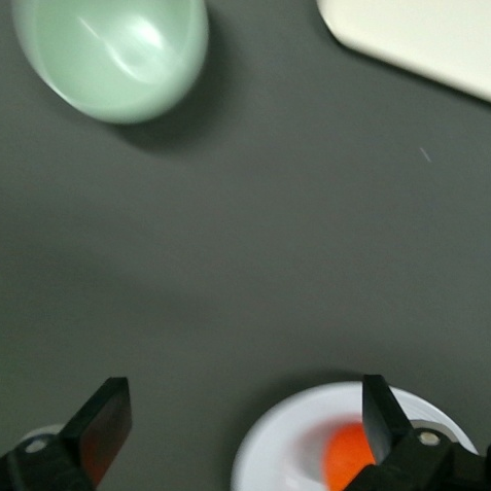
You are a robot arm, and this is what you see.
In the end effector's own frame, reaching the plate at pixel <279, 453> takes a move of 0.02 meters to the right, 0.15 meters down and 0.20 meters forward.
